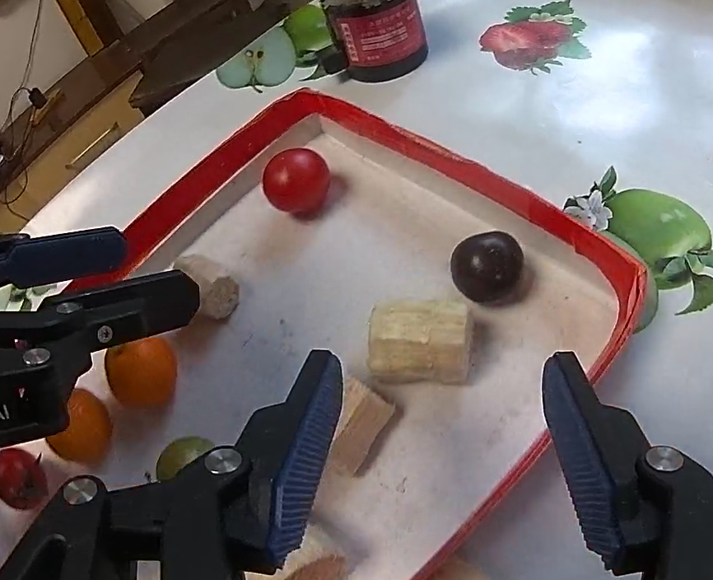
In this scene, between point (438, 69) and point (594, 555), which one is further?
point (438, 69)

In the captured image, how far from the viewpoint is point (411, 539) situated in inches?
6.10

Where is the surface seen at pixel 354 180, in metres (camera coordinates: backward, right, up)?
(-0.247, -0.002, 0.054)

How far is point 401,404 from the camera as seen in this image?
181mm

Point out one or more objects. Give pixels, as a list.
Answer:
- tray (623, 315)

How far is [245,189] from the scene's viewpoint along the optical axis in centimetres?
26.8

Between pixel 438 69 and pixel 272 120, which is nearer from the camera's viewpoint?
pixel 272 120

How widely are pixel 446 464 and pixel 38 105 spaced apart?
1.968 metres

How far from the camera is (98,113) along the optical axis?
149.8cm

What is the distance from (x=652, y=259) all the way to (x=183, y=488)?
0.607 feet

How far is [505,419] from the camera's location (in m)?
0.166

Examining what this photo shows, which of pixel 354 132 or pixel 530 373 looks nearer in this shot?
pixel 530 373

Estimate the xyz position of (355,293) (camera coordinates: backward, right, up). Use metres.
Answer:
(-0.213, -0.001, -0.002)

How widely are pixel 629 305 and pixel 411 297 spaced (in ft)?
0.287

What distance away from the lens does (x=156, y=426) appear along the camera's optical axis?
0.208 meters

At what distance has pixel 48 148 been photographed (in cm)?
142.5

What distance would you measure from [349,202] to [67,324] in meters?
0.150

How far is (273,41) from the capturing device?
325mm
